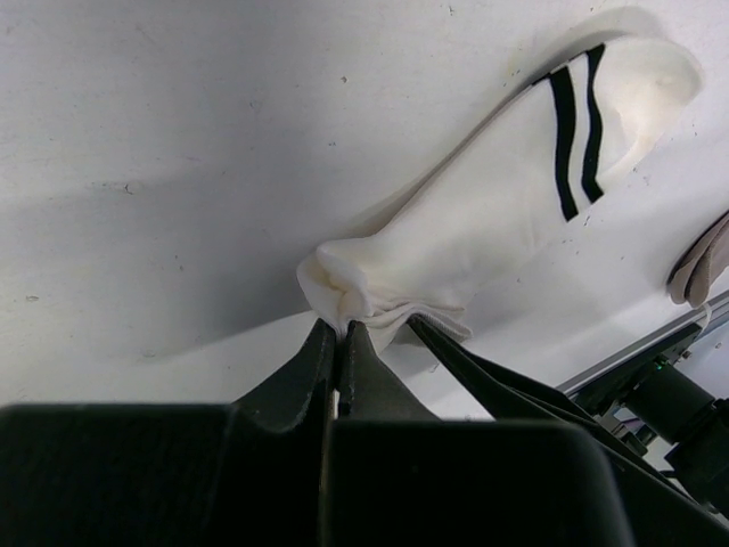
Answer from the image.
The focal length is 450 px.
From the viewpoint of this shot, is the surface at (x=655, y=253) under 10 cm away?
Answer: no
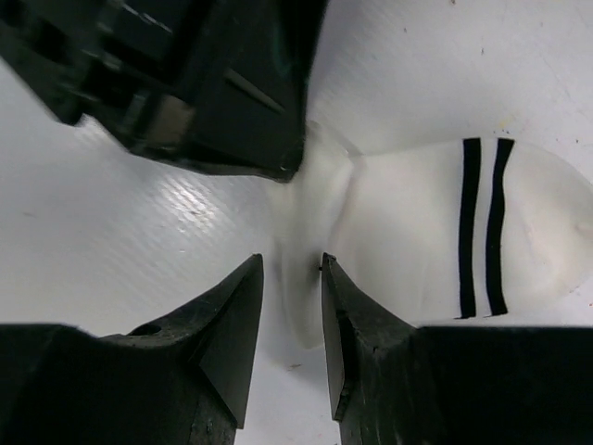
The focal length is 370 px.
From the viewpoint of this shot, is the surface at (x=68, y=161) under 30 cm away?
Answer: yes
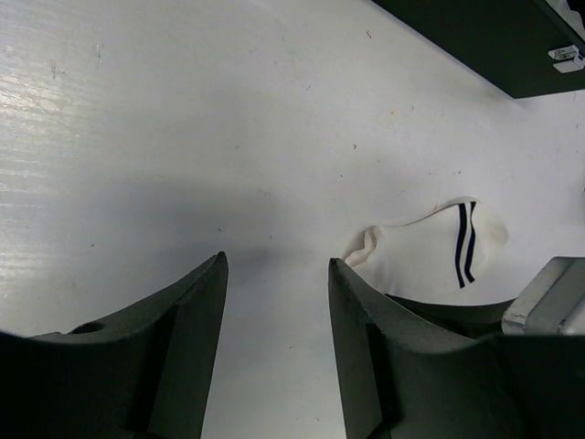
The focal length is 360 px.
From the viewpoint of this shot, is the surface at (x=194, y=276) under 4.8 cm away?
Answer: no
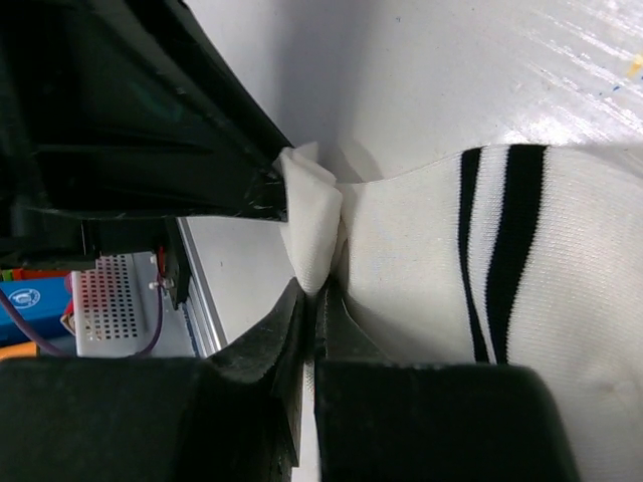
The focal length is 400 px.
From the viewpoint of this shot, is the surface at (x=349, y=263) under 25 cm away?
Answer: yes
